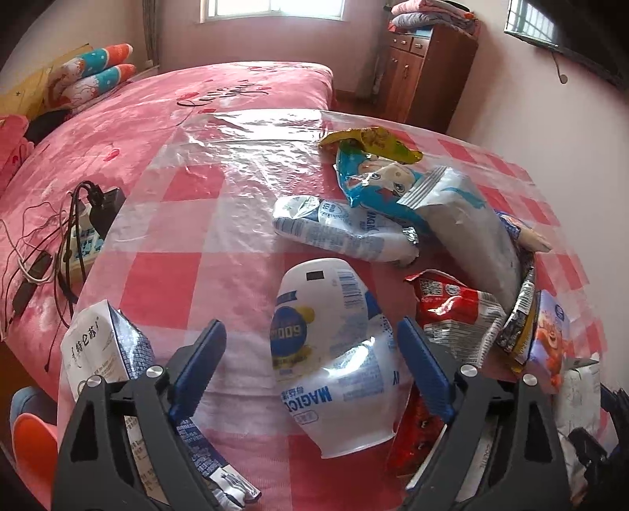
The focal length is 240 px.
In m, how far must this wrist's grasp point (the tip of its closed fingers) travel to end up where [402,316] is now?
0.057

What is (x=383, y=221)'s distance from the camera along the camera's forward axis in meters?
0.144

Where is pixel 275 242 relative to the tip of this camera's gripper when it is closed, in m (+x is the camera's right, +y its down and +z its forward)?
(-0.024, -0.045, 0.032)

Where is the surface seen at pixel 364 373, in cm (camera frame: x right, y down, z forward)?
(2.2, 4.8, 9.0)

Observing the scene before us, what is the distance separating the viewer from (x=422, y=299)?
11.4 cm

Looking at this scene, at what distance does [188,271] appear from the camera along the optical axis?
14.3cm

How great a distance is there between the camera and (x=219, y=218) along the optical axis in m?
0.171

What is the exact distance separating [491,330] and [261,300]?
132 mm

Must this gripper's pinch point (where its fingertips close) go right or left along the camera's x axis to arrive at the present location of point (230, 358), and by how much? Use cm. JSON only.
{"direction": "left", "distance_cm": 4.2}

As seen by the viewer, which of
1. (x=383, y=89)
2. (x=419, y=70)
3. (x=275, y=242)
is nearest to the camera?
(x=275, y=242)

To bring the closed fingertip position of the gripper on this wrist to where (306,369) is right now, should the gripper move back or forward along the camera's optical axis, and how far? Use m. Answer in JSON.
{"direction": "back", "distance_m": 0.036}

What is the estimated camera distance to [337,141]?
21.0 cm

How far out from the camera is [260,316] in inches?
5.15

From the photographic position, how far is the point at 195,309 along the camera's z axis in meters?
0.128

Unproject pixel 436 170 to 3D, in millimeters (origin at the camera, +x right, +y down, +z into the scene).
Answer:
(101, -70, 167)

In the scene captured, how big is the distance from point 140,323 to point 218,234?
82 mm

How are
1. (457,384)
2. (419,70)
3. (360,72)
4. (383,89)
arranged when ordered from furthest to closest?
1. (360,72)
2. (383,89)
3. (419,70)
4. (457,384)

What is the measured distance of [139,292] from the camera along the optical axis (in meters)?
0.129

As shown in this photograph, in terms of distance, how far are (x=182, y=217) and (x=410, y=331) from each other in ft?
0.572

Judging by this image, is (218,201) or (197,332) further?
(218,201)

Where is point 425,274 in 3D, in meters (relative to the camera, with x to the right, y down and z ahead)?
(0.064, 0.010, 0.125)

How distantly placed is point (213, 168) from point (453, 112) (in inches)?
62.66

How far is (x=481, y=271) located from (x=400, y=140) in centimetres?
22.4

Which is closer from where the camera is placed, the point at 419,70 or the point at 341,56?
the point at 419,70

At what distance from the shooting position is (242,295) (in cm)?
13.7

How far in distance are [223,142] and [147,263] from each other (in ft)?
0.546

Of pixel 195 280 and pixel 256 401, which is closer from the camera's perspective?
pixel 256 401
